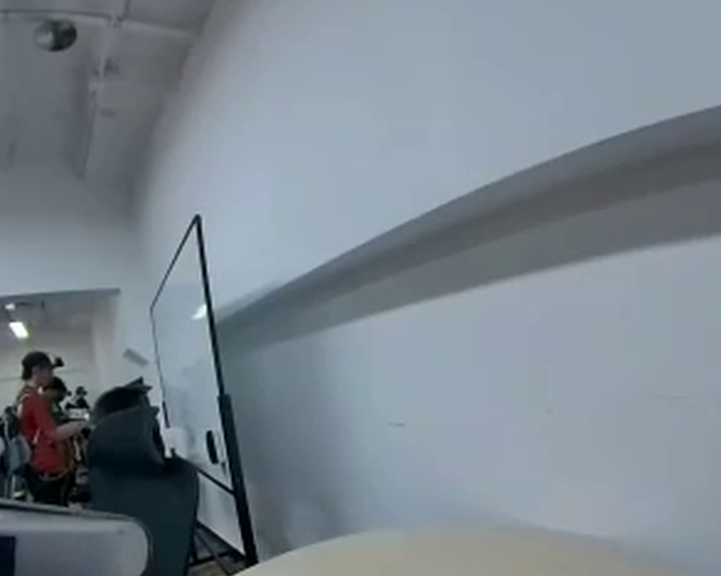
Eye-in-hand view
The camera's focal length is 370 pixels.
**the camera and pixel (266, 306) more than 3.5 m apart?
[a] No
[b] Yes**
a

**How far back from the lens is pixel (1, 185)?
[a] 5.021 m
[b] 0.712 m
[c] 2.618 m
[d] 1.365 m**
c

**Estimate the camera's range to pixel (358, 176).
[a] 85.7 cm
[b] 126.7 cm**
b

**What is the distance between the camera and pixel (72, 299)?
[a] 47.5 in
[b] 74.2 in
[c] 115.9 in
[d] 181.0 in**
c

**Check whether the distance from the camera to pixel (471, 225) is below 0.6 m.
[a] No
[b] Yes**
a

